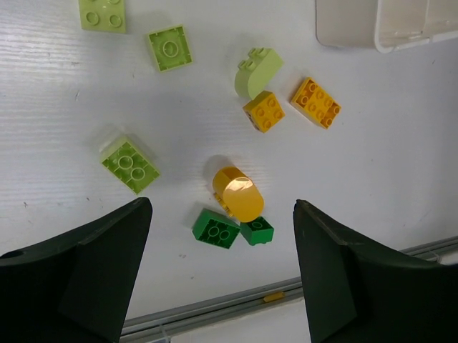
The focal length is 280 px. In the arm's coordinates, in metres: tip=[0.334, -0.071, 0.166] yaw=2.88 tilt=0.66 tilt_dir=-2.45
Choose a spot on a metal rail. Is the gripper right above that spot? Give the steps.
Metal rail: pixel (236, 304)
Where the gripper would land: (160, 140)
Gap right in the picture ≈ 0.095 m
Gap up in the picture ≈ -0.262 m
Picture right, in the arm's axes = (cos(yaw), sin(yaw)) = (cos(2.88), sin(2.88)) = (-0.966, 0.259)
Picture up, in the arm's axes = (-sin(yaw), cos(yaw)) = (-0.259, -0.966)
Move = gap right × picture right + gap up × picture up = 0.095 × (-0.966, 0.259) + (-0.262) × (-0.259, -0.966) = (-0.024, 0.278) m
Target = tip + move = (0.334, -0.071) + (-0.024, 0.278) = (0.310, 0.207) m
Length of the move = √((-0.024)² + 0.278²) = 0.279 m
Lined up (within 0.02 m)? 0.279 ≥ 0.02, so no
